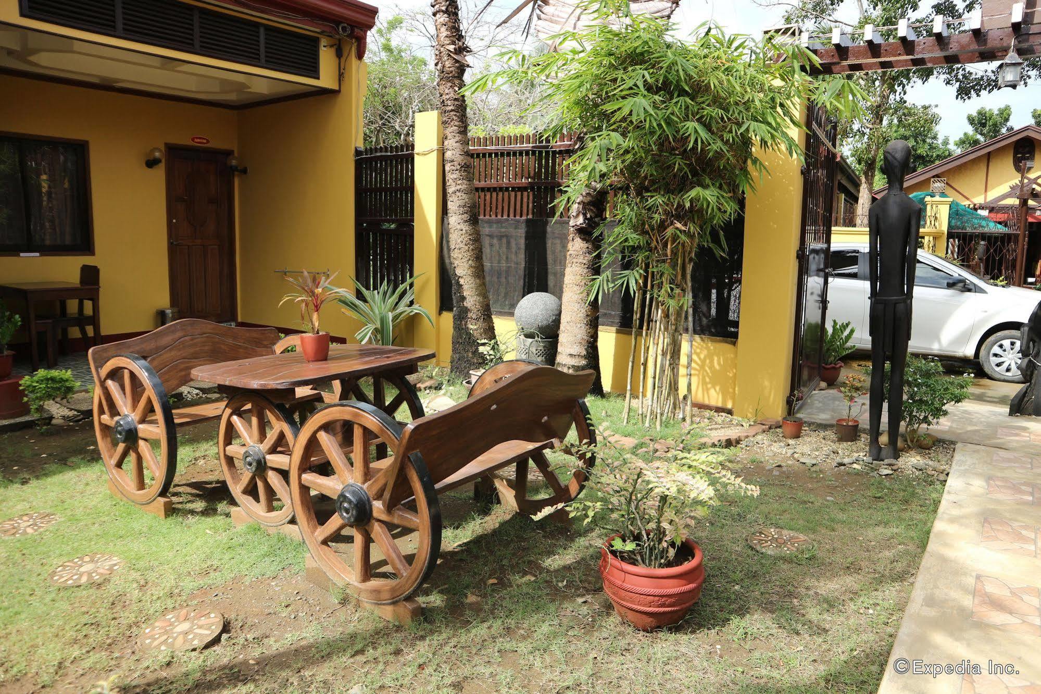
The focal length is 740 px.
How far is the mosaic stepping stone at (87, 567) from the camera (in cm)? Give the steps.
Endpoints: (51, 579), (124, 561)
Physical size ≈ 35.0 cm
Apparent size = √((124 - 51)² + (579 - 561)²) = 75 px
Depth = focal length × physical size / apparent size = 740 × 35.0 / 75 = 345.3 cm
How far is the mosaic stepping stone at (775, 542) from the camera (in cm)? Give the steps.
Endpoints: (748, 540), (809, 540)
Physical size ≈ 32.4 cm
Apparent size = 809 - 748 = 61 px
Depth = focal length × physical size / apparent size = 740 × 32.4 / 61 = 393.0 cm
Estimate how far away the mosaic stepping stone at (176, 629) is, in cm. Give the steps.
Endpoints: (145, 630), (222, 630)
Physical size ≈ 30.5 cm
Apparent size = 222 - 145 = 77 px
Depth = focal length × physical size / apparent size = 740 × 30.5 / 77 = 293.1 cm
